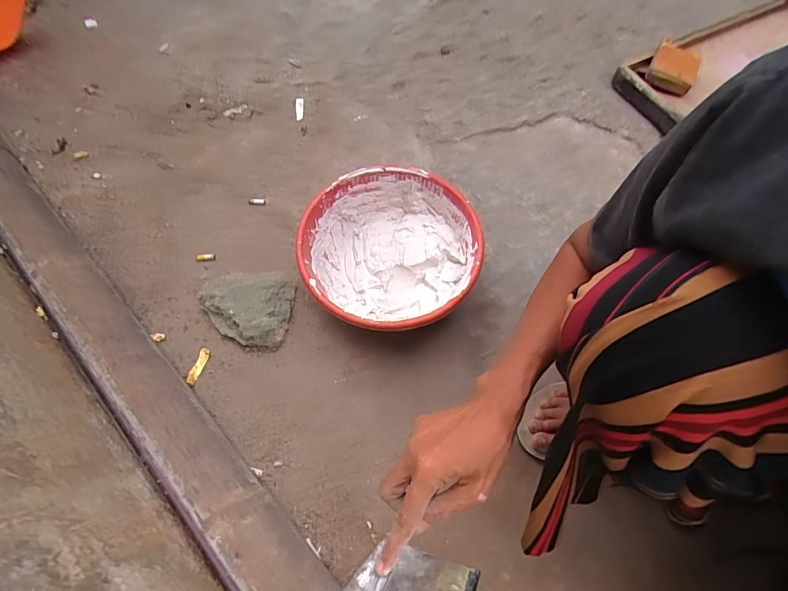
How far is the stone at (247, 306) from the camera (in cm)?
60.0
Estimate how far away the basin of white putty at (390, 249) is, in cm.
60.6
